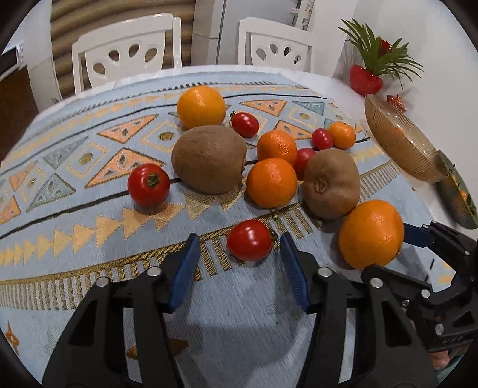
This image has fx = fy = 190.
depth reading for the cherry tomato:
11 cm
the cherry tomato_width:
3 cm
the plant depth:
49 cm
